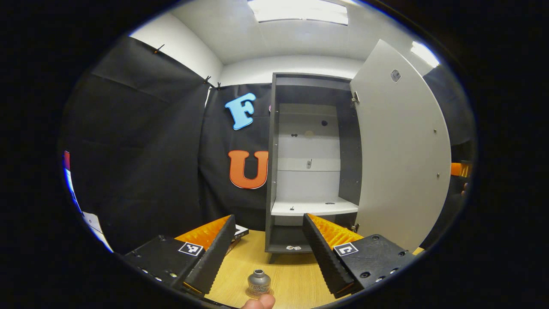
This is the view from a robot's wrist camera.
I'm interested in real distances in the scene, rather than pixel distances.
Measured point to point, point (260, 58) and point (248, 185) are 190.4 cm apart.
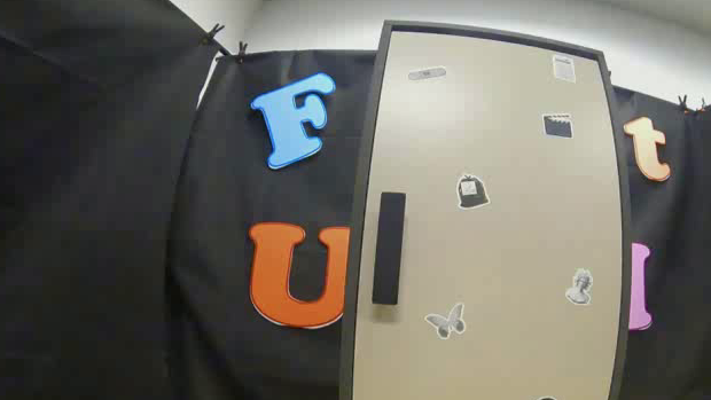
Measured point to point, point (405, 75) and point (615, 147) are 32.4 cm apart.
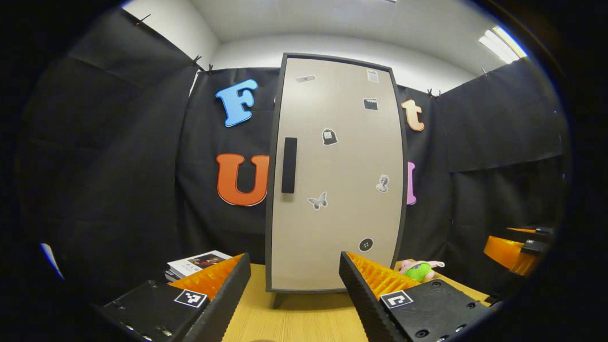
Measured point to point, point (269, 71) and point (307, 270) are 122.0 cm apart.
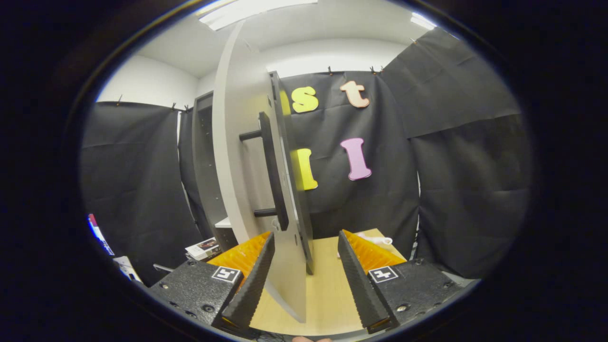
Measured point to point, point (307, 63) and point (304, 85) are 34.2 cm apart.
